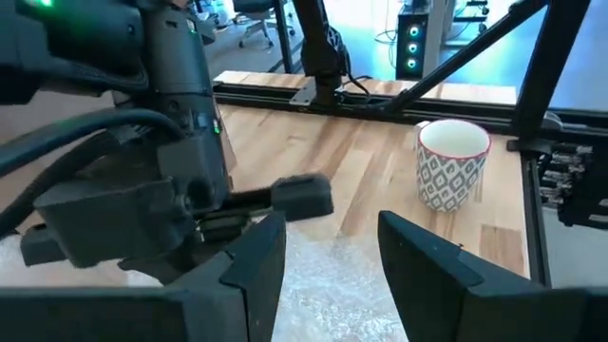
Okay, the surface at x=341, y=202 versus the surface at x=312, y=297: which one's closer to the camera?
surface at x=312, y=297
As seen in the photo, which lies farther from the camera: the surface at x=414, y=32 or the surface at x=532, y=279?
surface at x=414, y=32
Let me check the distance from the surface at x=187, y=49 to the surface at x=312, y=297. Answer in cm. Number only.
30.1
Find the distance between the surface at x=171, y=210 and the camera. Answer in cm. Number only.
12.5
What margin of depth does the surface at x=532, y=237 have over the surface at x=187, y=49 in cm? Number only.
21.1
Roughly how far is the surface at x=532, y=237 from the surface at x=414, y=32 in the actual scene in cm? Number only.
202.0
